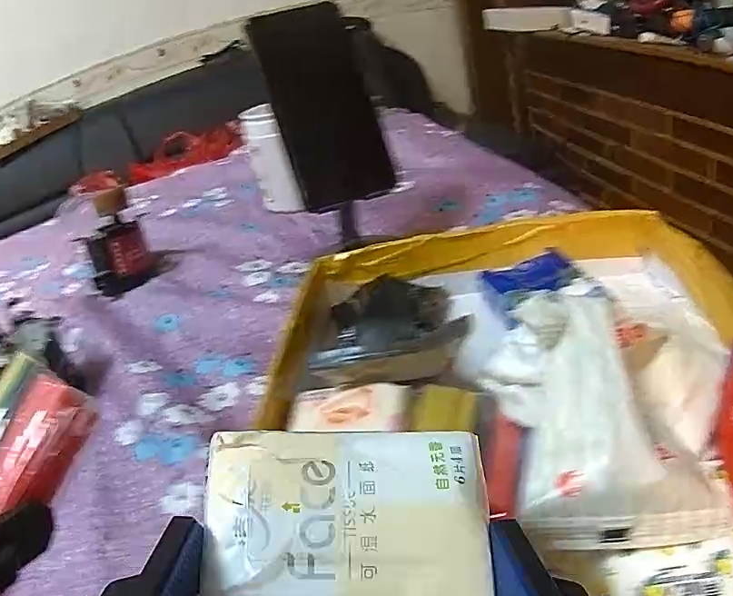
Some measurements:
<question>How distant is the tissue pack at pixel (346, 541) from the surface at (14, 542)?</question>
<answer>approx 10 cm</answer>
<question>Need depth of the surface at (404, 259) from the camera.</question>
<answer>That's 36 cm.</answer>
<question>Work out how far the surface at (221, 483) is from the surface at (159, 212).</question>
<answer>That's roughly 61 cm.</answer>
